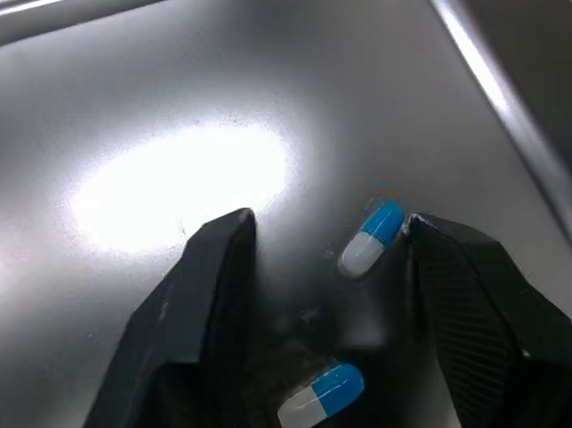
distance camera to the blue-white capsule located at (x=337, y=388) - 9 centimetres
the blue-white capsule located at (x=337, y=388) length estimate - 2 centimetres
